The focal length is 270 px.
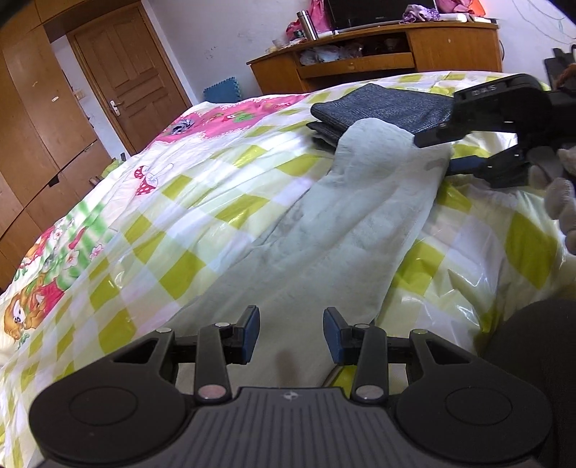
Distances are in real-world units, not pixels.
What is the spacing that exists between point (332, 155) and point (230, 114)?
64.0 cm

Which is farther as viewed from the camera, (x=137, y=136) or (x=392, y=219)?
(x=137, y=136)

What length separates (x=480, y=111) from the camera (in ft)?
0.485

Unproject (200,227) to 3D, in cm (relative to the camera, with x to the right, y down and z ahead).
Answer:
(-11.6, -2.9, 33.7)

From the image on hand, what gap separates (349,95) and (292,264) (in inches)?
13.94

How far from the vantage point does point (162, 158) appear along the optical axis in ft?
2.189

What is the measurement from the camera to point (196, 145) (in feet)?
2.104

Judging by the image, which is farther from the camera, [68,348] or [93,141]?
[93,141]

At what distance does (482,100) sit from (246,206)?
0.931ft

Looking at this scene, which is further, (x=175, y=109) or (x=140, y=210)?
(x=175, y=109)

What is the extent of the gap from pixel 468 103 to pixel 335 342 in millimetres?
195

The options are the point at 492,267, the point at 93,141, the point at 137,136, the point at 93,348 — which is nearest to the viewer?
the point at 492,267

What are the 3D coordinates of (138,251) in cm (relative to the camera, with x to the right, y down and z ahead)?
(-22.7, 0.3, 35.9)

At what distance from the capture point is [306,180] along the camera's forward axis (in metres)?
0.338

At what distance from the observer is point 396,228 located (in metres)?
0.196

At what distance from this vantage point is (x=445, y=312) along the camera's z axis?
151 millimetres

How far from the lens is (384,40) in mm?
911

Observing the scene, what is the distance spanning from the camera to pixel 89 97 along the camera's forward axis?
1.714m

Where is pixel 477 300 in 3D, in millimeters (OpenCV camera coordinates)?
(131, 36, 152)

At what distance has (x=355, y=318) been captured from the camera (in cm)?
15.8

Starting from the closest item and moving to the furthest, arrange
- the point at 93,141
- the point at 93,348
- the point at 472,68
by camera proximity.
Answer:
the point at 93,348
the point at 472,68
the point at 93,141

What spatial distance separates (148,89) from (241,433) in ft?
10.075

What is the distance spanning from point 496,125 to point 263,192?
0.281 metres
